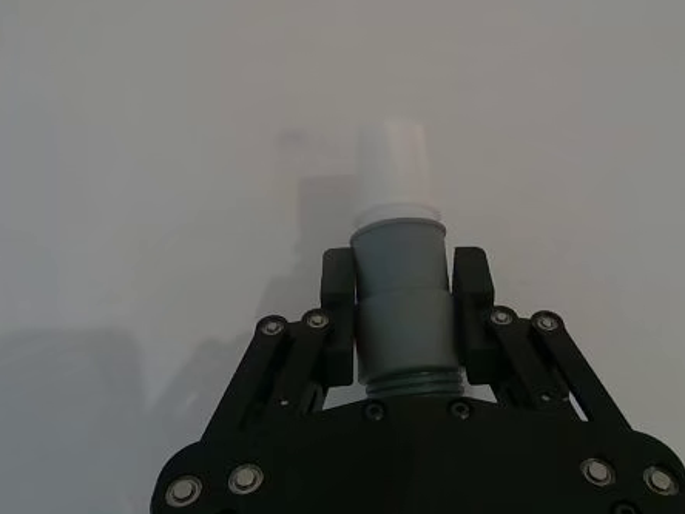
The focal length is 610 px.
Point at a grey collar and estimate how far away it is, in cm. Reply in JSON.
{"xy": [398, 249], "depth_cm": 16.7}
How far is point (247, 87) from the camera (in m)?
0.23
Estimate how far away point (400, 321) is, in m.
0.16
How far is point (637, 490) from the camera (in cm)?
9.9
